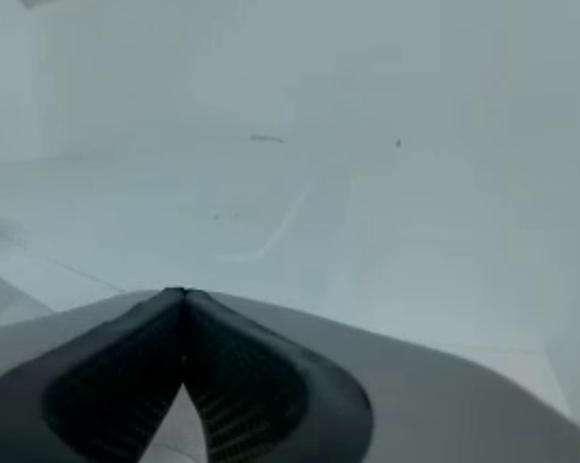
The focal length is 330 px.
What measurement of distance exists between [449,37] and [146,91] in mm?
454

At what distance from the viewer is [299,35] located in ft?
1.257

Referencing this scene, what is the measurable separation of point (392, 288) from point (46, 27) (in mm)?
812

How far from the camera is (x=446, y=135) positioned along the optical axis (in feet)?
1.308

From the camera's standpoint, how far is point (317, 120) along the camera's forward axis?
42.8cm

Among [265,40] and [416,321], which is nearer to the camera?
[265,40]

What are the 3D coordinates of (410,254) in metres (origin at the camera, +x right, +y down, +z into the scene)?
(0.165, 0.035, 0.476)

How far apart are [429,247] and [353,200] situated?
4.79 inches

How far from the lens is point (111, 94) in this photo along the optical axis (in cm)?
48.6

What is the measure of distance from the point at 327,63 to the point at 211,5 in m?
0.193

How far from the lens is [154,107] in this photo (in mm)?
476

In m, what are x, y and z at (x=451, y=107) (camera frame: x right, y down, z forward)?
(0.204, -0.138, 0.383)

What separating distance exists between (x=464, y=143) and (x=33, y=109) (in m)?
0.826

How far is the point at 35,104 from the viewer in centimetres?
54.9

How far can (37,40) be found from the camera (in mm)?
480

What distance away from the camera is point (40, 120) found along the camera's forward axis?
56.3cm

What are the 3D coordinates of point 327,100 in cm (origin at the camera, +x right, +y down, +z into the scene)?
(5.5, -16.6, 41.4)

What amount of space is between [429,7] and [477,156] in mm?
190

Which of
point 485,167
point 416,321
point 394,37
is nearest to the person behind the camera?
point 394,37

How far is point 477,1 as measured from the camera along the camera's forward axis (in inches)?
12.61

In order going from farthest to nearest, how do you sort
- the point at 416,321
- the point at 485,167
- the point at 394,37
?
1. the point at 416,321
2. the point at 485,167
3. the point at 394,37

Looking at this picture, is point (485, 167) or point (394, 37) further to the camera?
point (485, 167)
